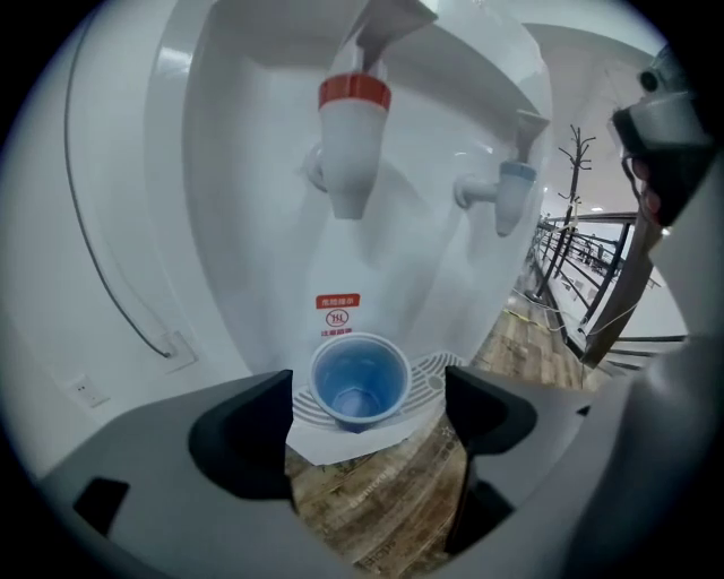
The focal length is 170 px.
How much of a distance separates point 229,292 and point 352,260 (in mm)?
86

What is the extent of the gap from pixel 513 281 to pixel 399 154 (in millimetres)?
188

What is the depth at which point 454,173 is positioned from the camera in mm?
108

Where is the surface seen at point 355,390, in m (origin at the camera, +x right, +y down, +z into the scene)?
(-0.008, 0.099, 0.151)

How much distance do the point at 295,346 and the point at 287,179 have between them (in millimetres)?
122

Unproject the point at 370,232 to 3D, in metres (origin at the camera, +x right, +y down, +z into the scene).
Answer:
(0.005, -0.038, 0.111)

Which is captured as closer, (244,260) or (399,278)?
(244,260)

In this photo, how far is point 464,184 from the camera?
113 millimetres

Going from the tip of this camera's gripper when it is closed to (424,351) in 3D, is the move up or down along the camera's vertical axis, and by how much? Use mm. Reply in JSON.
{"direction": "down", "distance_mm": 23}

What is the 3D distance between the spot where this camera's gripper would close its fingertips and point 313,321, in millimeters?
58

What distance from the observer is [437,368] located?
7.82 inches

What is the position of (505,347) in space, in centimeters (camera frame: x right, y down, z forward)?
(85.7, 36.0, 83.2)

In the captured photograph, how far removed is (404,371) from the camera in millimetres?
121

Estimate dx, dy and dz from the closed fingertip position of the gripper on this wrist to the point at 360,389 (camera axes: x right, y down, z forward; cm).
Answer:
(-1.1, 4.5, 4.2)

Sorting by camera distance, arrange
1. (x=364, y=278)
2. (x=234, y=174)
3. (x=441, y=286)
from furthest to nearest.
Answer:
(x=441, y=286) > (x=364, y=278) > (x=234, y=174)

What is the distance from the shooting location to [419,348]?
0.621 ft

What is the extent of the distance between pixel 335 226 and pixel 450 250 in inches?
4.10

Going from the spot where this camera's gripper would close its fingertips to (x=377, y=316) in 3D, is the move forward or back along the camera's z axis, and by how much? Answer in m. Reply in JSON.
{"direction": "forward", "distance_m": 0.038}

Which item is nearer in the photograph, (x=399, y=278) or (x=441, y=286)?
(x=399, y=278)

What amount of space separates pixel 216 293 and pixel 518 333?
4.834ft

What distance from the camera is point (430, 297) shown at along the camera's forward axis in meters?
0.160

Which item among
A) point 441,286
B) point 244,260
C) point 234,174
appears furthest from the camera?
point 441,286

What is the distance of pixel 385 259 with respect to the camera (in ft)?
0.410

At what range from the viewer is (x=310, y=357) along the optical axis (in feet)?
0.472

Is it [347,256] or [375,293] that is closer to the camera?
[347,256]

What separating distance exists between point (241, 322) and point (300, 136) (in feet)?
0.409

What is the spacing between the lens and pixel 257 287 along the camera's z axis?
3.99 inches
